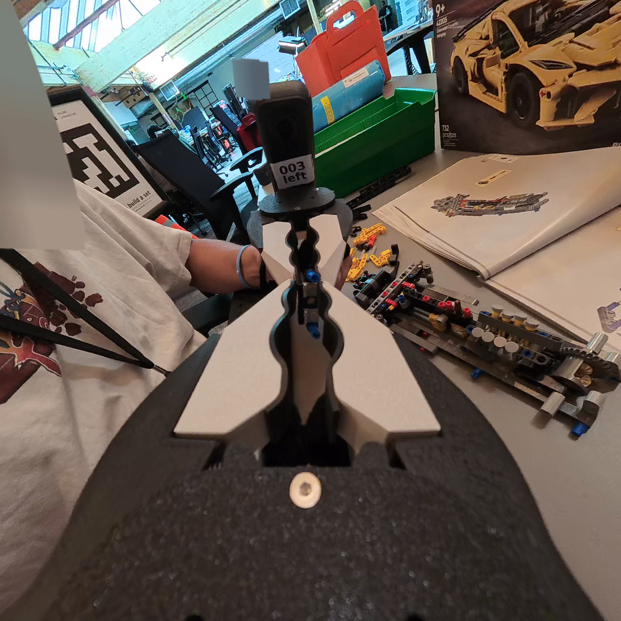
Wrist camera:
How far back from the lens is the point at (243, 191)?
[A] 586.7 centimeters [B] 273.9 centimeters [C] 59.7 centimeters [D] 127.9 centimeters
B
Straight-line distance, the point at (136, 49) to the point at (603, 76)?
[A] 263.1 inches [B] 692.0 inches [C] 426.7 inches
A
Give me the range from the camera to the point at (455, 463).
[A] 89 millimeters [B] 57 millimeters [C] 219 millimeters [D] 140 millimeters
B
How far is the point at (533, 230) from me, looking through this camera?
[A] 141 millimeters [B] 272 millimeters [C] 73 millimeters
B
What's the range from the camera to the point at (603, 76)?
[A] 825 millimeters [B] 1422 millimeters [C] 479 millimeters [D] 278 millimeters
D
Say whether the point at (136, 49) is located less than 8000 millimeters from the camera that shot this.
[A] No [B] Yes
B
